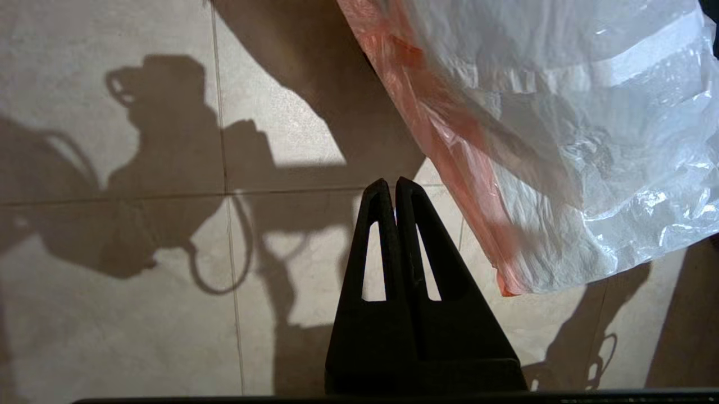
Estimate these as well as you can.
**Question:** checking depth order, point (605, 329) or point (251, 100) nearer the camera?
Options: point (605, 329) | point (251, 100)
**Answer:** point (251, 100)

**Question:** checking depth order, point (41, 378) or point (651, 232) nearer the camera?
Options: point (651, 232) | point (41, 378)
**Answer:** point (651, 232)

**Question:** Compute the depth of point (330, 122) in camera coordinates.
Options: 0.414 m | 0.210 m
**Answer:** 0.414 m

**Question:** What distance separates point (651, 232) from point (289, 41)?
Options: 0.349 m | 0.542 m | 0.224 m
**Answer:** 0.349 m

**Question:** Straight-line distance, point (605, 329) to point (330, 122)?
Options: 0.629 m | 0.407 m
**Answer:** 0.629 m

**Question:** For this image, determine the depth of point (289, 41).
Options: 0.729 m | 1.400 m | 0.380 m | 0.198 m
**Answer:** 0.380 m

